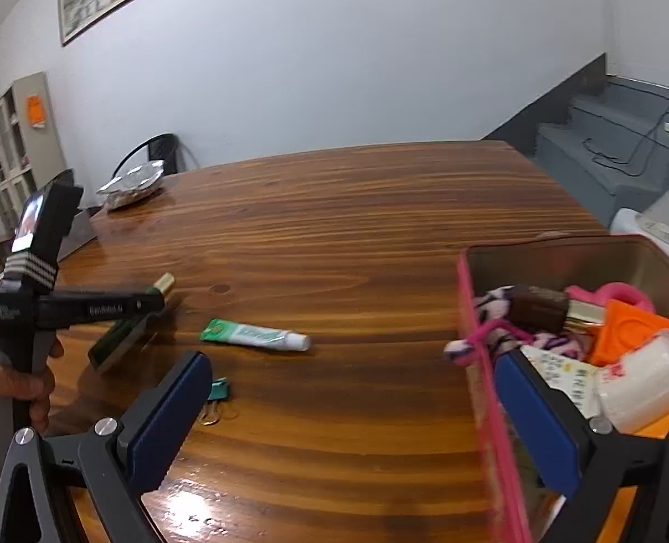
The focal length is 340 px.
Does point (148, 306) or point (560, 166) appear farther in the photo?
point (560, 166)

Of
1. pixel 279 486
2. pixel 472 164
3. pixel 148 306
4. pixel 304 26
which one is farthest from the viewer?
pixel 304 26

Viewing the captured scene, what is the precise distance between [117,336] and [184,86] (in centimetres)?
213.4

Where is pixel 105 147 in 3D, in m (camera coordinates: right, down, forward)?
(-1.893, -0.979, 2.188)

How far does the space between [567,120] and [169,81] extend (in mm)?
2467

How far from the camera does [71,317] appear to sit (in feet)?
0.568

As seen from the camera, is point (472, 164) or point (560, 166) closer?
point (472, 164)

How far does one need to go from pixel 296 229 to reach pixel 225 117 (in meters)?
1.839

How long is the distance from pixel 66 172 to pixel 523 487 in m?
3.094

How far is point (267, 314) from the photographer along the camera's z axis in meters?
0.287

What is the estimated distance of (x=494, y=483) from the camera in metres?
0.118

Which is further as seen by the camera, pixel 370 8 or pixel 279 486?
pixel 370 8

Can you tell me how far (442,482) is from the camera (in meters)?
0.146

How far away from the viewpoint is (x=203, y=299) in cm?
31.9

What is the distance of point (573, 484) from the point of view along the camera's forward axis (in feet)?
0.167

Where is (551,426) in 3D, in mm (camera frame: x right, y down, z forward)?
(54, 40, 67)

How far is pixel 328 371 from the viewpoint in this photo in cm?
22.6

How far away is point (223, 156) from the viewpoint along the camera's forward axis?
2.044 meters

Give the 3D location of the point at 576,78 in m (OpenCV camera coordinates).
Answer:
(1.317, -1.046, 1.280)

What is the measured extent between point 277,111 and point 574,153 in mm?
1586

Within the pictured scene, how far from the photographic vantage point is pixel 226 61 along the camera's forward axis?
1675mm

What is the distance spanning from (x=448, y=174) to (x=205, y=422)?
48.5 cm

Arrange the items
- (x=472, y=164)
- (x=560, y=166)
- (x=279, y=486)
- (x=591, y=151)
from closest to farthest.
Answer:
1. (x=279, y=486)
2. (x=472, y=164)
3. (x=591, y=151)
4. (x=560, y=166)
